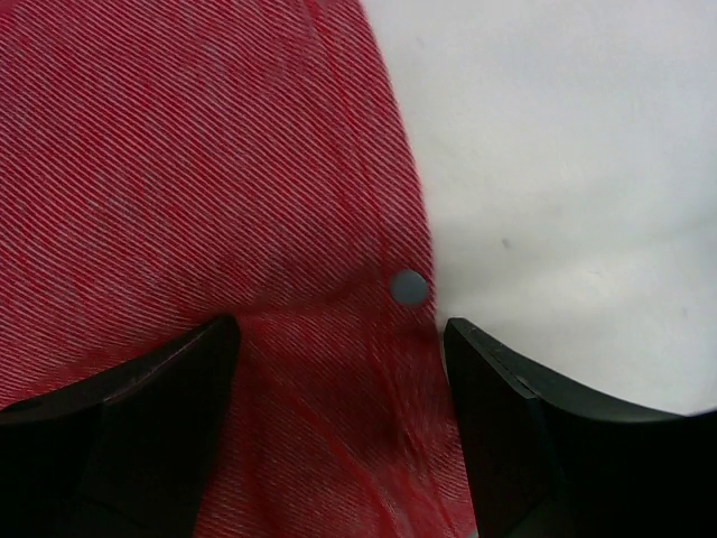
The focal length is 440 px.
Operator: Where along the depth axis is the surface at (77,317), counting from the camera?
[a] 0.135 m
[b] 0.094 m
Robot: [a] 0.135 m
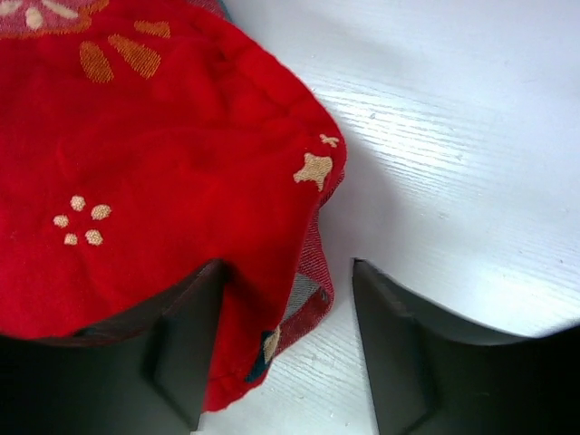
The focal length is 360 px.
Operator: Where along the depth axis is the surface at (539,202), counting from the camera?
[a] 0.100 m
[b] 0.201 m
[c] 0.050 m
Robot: [b] 0.201 m
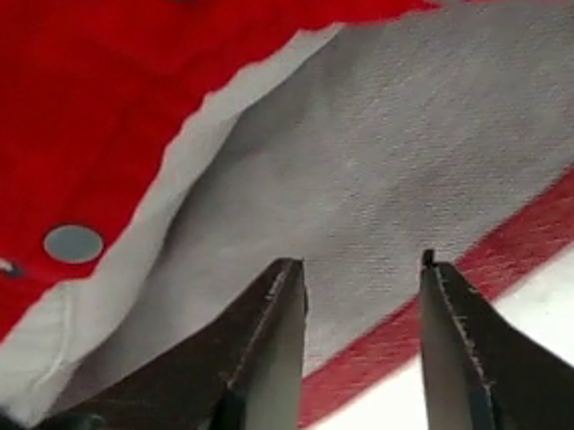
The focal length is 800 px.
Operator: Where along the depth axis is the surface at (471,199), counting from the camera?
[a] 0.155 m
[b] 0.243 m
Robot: [b] 0.243 m
